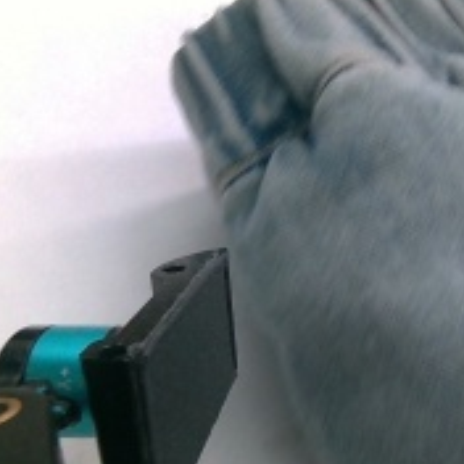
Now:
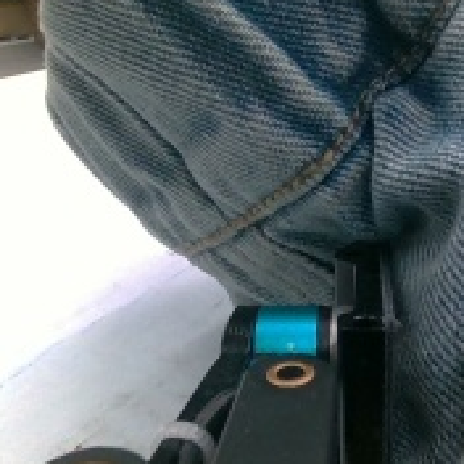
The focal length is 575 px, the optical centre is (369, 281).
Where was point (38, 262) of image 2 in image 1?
hidden
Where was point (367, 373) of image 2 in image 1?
on the gripper
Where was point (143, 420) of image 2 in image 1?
hidden
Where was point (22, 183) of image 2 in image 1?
hidden
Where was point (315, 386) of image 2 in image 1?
on the gripper
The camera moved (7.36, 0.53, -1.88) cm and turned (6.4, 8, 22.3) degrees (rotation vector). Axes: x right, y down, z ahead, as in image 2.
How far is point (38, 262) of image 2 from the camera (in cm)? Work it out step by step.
In image 1: hidden, so can't triangulate
Estimated depth ≈ 23.1 cm
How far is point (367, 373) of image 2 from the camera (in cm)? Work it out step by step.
In image 1: it moves with the camera, so can't triangulate
Estimated depth ≈ 8.4 cm
